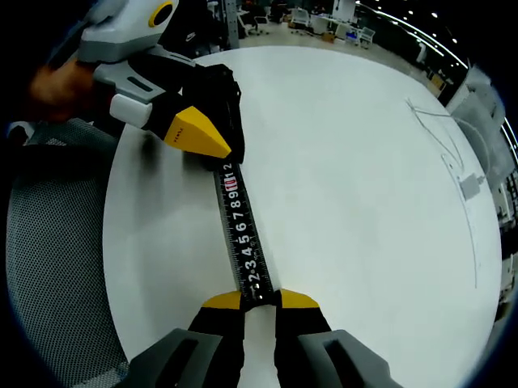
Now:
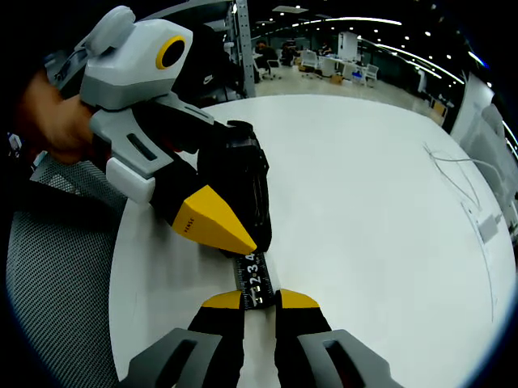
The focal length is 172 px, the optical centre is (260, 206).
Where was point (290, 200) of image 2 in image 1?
[267, 129]
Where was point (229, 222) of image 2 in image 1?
[209, 130]
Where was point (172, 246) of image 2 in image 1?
[160, 176]
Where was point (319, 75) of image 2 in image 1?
[310, 32]
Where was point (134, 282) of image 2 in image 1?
[126, 217]
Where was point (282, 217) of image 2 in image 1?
[259, 142]
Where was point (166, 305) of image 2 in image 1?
[155, 230]
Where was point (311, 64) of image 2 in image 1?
[301, 21]
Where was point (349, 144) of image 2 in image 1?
[327, 88]
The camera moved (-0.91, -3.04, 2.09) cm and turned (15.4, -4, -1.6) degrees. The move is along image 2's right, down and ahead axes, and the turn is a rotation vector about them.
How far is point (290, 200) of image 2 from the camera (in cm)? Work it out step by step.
Same point in image 1: (267, 129)
Lens distortion: too large to triangulate
Estimated depth ≈ 17.9 cm
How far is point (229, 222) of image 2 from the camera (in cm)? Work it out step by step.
Same point in image 1: (209, 130)
Lens distortion: too large to triangulate
Estimated depth ≈ 9.9 cm
